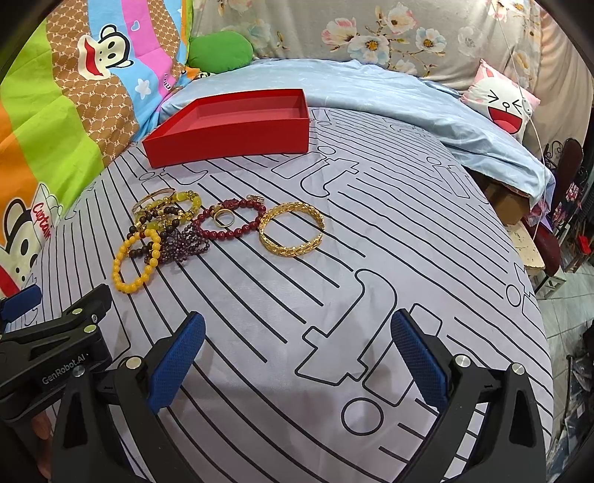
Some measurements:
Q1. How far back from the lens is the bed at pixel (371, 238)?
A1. 19.5 cm

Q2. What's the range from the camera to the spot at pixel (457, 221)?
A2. 21.2 cm

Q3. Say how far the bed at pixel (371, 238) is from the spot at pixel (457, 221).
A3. 11.7 cm

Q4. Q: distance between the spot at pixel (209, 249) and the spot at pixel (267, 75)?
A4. 72.2 cm

